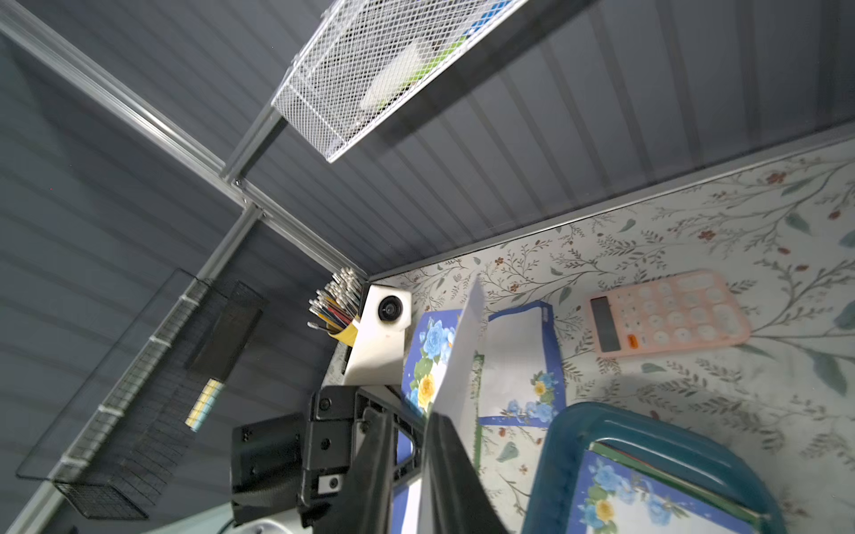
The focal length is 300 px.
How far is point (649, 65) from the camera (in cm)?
37.6
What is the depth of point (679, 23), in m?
0.340
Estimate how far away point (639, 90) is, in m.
0.399
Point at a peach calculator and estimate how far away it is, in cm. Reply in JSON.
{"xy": [681, 312], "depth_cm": 34.3}
